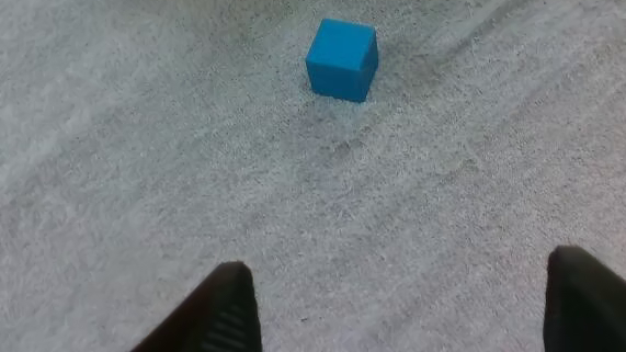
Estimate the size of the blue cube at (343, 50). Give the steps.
True span ≈ 5.5 cm
Opposite edges: (334, 98), (349, 23)
Apparent span = √((349 − 334)² + (98 − 23)²) = 76 px
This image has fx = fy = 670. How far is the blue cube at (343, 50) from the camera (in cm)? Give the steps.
Distance from the camera = focal length × true span / apparent span = 670 × 5.5 / 76 = 48.5 cm
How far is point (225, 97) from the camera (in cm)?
48.8
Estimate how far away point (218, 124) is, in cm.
47.5
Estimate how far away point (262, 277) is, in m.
0.409
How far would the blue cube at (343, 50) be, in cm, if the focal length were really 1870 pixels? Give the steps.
Distance from the camera = focal length × true span / apparent span = 1870 × 5.5 / 76 = 135.3 cm
